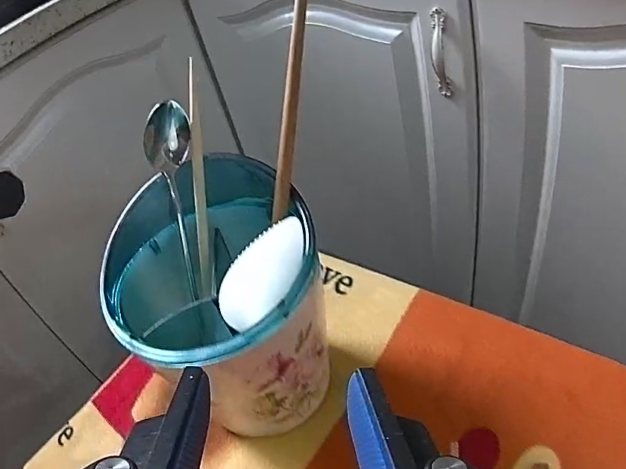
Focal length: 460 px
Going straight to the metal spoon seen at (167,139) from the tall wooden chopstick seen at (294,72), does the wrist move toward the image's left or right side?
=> left
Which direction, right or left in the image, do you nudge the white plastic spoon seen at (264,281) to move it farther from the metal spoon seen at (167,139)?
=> right
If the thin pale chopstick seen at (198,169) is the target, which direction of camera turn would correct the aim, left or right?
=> left
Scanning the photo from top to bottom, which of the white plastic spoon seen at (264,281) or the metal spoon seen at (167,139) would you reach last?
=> the white plastic spoon
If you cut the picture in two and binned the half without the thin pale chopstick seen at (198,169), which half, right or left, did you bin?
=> right
